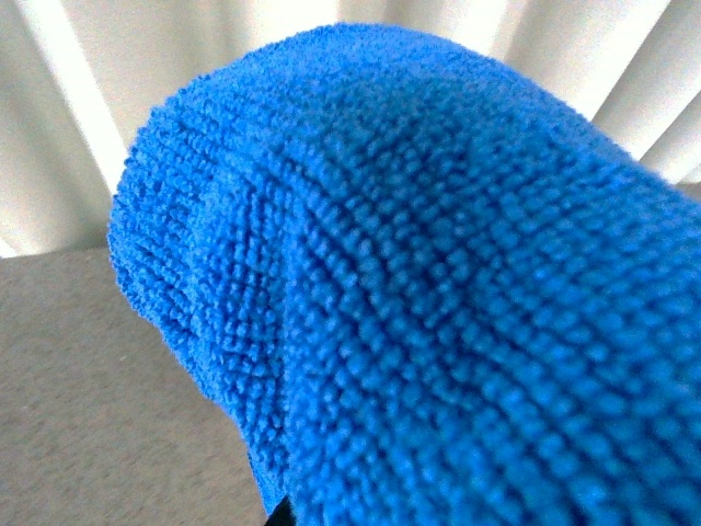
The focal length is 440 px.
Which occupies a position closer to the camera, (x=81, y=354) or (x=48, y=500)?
(x=48, y=500)

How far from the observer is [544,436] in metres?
0.04

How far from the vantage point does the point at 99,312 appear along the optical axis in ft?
1.50

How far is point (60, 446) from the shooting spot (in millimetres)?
377

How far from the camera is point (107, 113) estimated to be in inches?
14.41

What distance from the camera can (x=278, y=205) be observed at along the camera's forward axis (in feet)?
0.23

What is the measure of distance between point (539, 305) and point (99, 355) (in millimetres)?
475

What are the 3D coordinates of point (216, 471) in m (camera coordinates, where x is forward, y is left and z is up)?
(0.378, 0.117, -0.177)

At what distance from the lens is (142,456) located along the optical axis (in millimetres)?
379

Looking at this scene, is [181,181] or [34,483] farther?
[34,483]

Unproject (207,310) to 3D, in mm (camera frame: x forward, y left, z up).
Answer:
(77, 25, -7)

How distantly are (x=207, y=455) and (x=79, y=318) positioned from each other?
8.03 inches

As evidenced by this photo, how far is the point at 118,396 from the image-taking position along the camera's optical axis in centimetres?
40.8

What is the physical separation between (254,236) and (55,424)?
428 mm

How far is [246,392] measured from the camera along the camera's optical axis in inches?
2.92

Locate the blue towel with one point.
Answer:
(416,285)

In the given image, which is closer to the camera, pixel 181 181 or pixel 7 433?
pixel 181 181

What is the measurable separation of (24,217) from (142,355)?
0.19m
